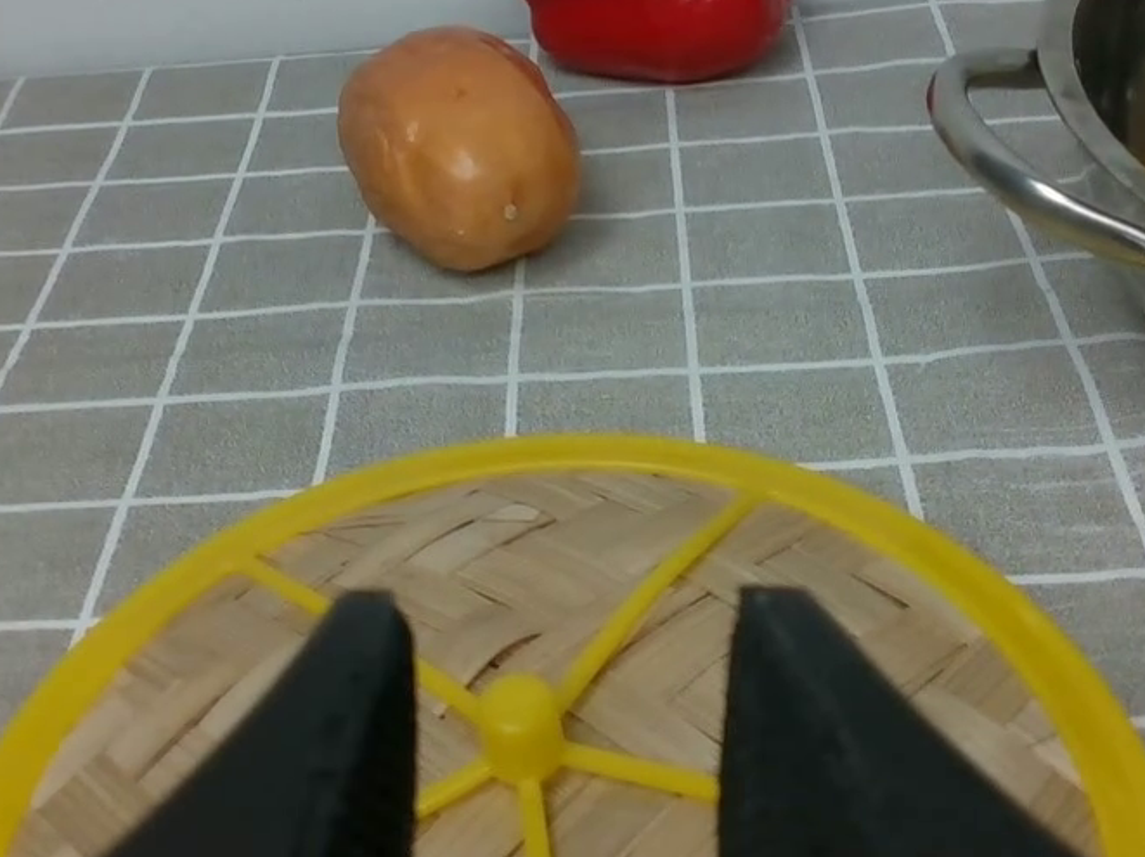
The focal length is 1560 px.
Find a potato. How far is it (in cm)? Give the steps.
Pixel: (456, 132)
Edges: (394, 41), (525, 256)
Span in the image = sqrt((525 - 394)^2 + (256 - 41)^2) = 252 px
Physical span ≈ 7.3 cm
Distance = focal length * physical span / span in the image = 1560 * 7.3 / 252 = 45.2 cm
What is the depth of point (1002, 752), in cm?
27.2
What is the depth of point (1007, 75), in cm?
38.0
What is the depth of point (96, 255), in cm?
47.5
